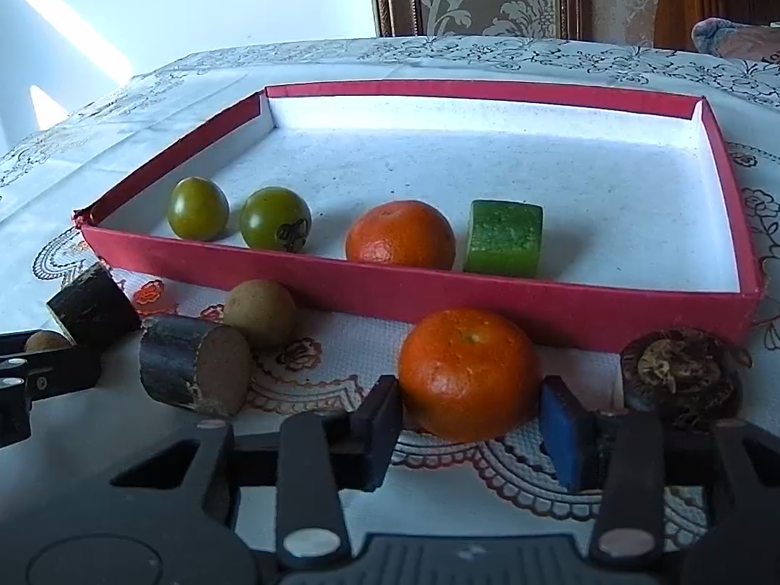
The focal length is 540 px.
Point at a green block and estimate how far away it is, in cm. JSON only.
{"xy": [503, 229], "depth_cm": 20.2}
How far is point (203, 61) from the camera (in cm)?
69.6
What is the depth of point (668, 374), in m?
0.15
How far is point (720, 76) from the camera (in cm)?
46.4
